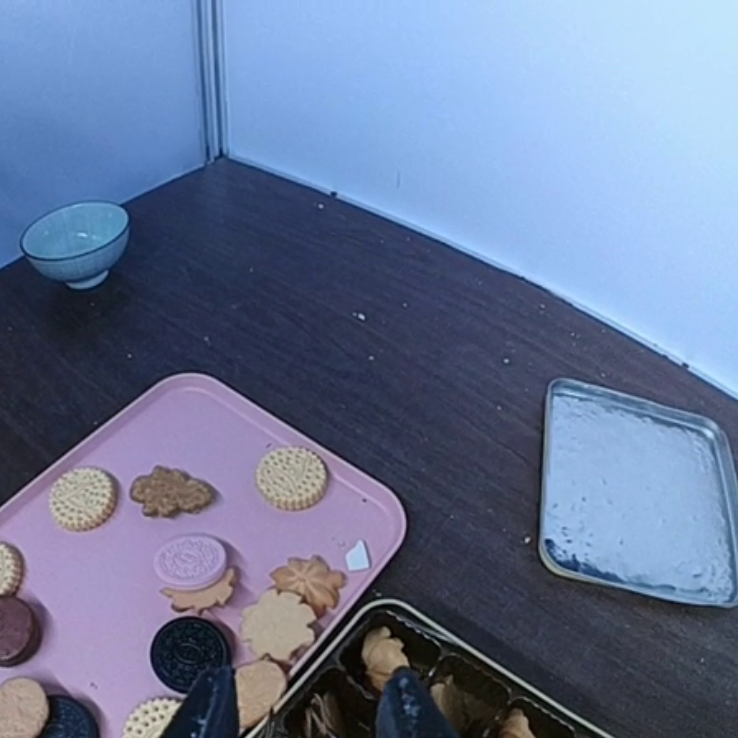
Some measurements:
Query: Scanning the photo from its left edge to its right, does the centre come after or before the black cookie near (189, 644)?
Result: after
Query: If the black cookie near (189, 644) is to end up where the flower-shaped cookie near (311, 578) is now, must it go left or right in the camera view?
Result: right
